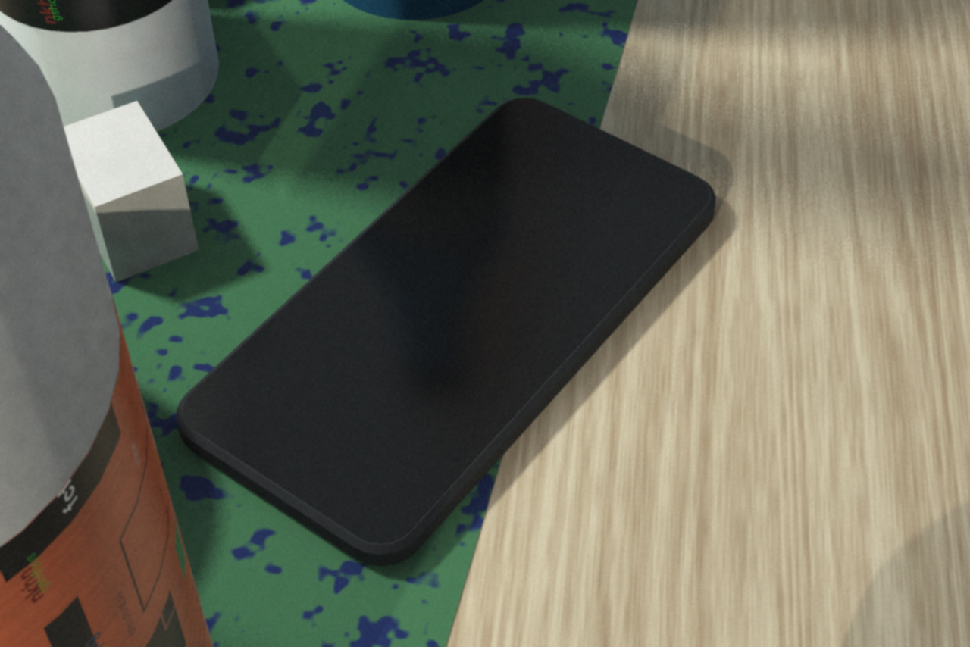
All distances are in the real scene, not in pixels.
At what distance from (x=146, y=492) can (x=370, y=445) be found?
15.1 cm

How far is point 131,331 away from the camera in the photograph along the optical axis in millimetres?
410

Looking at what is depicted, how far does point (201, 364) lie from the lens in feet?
1.322

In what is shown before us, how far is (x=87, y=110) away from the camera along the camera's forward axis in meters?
0.447

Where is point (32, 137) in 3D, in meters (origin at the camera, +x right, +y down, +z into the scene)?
(-0.051, -0.021, 0.179)

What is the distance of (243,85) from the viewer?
1.547 feet

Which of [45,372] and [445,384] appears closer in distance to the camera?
[45,372]

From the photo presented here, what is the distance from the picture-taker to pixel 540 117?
449mm

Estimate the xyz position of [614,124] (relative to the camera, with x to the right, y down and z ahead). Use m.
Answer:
(0.037, -0.057, 0.459)

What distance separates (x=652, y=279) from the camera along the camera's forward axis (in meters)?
0.412

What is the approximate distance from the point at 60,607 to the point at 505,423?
182 mm

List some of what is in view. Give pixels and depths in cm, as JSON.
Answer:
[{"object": "block", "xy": [131, 191], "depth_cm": 40.3}]

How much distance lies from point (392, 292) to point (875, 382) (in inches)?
4.87

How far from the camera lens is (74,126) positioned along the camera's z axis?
41.9cm

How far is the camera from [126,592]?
0.224 meters

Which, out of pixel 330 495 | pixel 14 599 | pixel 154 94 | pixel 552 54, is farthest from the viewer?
pixel 552 54

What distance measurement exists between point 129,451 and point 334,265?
0.657ft

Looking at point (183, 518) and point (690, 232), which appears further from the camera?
point (690, 232)
